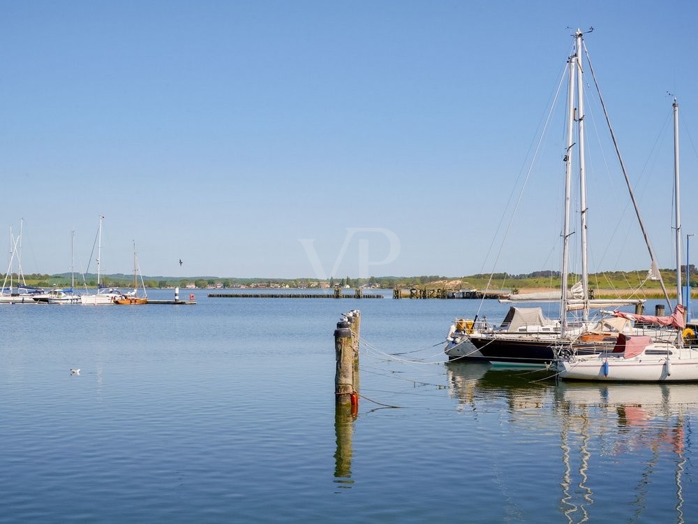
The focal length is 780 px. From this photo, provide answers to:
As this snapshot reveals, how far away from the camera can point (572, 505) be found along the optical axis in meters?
15.1

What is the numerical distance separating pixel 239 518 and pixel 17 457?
7.41 m

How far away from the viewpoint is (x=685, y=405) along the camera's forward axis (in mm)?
27656

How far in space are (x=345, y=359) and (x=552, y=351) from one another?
1798 cm

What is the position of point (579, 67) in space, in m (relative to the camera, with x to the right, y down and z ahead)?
(12.35, -10.41, 41.78)

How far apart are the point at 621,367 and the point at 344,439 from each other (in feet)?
54.5

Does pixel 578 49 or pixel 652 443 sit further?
pixel 578 49

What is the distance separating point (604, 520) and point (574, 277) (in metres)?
36.7

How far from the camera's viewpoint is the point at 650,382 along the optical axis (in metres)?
33.0

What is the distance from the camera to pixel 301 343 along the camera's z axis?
5644 centimetres

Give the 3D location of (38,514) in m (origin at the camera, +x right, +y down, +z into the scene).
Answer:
(-5.73, 4.65, 14.37)

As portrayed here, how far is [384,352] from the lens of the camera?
50062 millimetres

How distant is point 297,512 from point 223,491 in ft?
6.52

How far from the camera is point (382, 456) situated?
19.0 metres

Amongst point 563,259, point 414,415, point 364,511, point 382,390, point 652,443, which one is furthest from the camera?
point 563,259

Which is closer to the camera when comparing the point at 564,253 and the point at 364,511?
the point at 364,511

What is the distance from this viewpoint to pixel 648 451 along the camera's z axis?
781 inches

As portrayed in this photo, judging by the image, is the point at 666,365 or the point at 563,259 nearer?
the point at 666,365

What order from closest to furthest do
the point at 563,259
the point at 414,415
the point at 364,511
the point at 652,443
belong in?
the point at 364,511, the point at 652,443, the point at 414,415, the point at 563,259

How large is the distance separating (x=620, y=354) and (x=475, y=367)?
939 centimetres

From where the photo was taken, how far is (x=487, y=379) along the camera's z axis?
1448 inches

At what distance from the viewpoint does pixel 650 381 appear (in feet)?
108

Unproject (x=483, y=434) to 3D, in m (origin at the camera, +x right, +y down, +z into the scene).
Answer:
(3.80, 4.89, 22.09)
